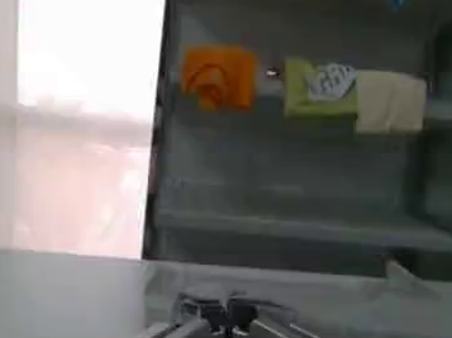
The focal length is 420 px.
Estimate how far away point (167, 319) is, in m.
0.414
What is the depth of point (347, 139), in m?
1.477
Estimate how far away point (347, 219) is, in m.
1.250
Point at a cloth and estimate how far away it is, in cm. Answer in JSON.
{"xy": [219, 67], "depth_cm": 101.9}
